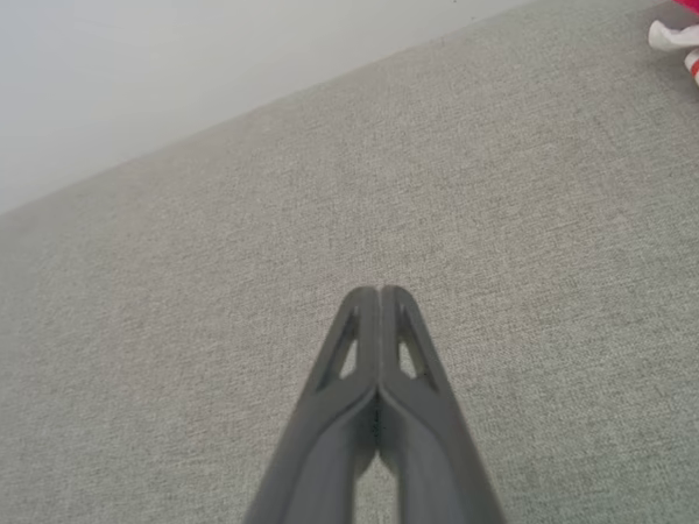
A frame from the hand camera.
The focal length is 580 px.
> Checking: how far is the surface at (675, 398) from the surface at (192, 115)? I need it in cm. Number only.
59.5
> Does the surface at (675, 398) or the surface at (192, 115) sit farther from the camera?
surface at (192, 115)
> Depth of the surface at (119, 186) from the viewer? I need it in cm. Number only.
42.1
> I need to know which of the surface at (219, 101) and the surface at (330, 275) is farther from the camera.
surface at (219, 101)
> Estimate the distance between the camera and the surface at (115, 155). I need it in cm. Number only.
67.8
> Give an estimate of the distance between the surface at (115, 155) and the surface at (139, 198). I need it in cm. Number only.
33.2
